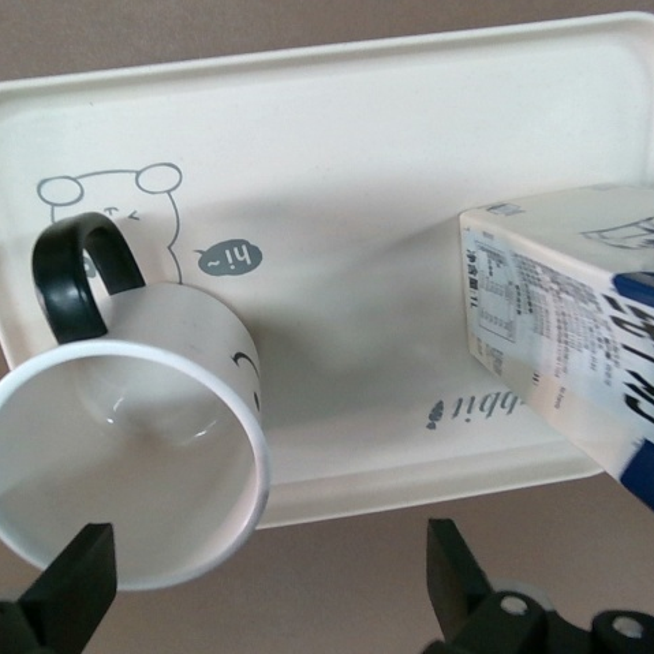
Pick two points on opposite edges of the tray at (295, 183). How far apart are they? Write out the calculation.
Actual size ≈ 22.5 cm
Opposite edges: (310, 47), (362, 511)
Size in pixels = √((362 - 310)² + (511 - 47)²) = 467 px
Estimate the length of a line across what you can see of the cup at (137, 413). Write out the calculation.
Actual size ≈ 8.3 cm
Opposite edges: (11, 370), (267, 459)
Size in pixels = √((267 - 11)² + (459 - 370)²) = 271 px
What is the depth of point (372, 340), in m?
0.257
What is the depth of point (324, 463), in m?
0.279
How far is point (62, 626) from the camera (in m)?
0.117
